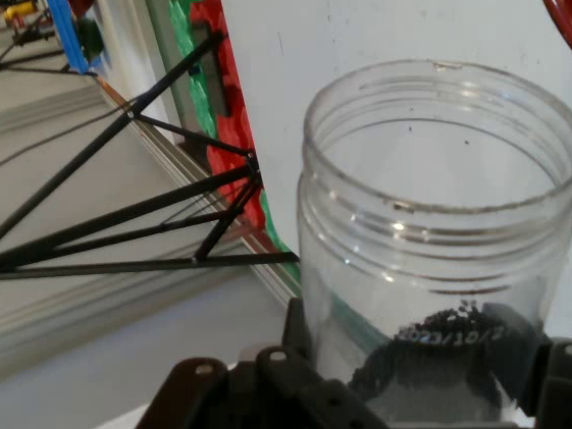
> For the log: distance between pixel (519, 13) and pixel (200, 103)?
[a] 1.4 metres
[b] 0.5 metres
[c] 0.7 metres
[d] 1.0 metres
d
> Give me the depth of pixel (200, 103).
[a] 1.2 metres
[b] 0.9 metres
a
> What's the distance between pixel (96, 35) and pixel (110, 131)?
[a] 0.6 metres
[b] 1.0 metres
b
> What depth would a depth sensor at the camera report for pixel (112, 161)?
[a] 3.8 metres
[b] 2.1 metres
b
